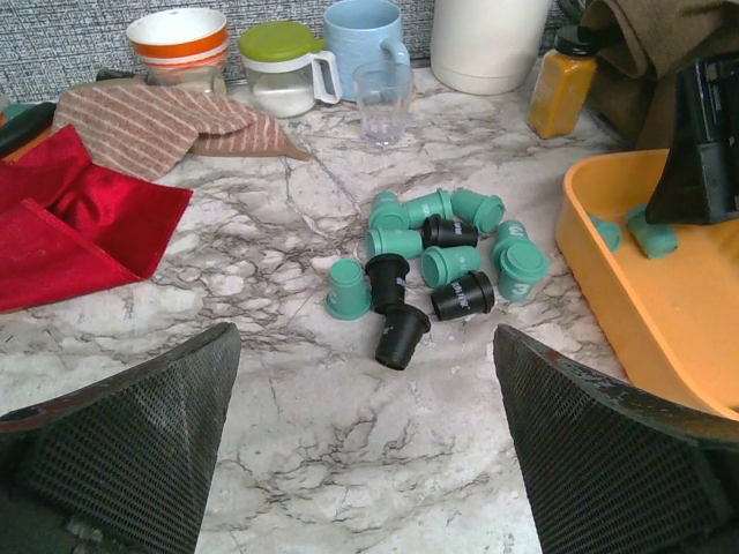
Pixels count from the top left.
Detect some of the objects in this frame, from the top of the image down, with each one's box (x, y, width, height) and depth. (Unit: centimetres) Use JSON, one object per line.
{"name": "light blue mug", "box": [323, 0, 87, 102], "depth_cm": 48.3}
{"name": "white cylindrical container", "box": [431, 0, 121, 95], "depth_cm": 52.4}
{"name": "brown cloth", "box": [581, 0, 158, 149], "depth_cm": 46.5}
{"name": "yellow spice bottle", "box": [528, 27, 70, 111], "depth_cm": 44.8}
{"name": "clear glass cup", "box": [353, 61, 60, 84], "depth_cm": 46.9}
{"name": "striped brown cloth", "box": [52, 82, 257, 99], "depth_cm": 46.1}
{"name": "red cloth", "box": [0, 126, 192, 186], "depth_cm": 41.2}
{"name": "green plastic cup", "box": [451, 188, 54, 46], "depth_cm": 39.3}
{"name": "green plastic cup", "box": [404, 188, 50, 41], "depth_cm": 40.3}
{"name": "green plastic cup", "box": [368, 190, 42, 40], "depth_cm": 39.0}
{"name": "black plastic cup", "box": [421, 215, 58, 34], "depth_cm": 38.2}
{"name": "green plastic cup", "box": [491, 219, 37, 52], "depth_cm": 38.1}
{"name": "green plastic cup", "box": [366, 229, 57, 31], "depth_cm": 37.9}
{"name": "green plastic cup", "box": [499, 240, 49, 62], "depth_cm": 34.2}
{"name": "green plastic cup", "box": [420, 246, 62, 43], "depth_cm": 35.5}
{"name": "black plastic cup", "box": [365, 254, 45, 60], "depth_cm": 35.4}
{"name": "green plastic cup", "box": [324, 259, 47, 61], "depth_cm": 34.0}
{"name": "black plastic cup", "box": [431, 271, 64, 50], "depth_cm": 34.0}
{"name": "black plastic cup", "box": [375, 304, 56, 66], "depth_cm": 32.2}

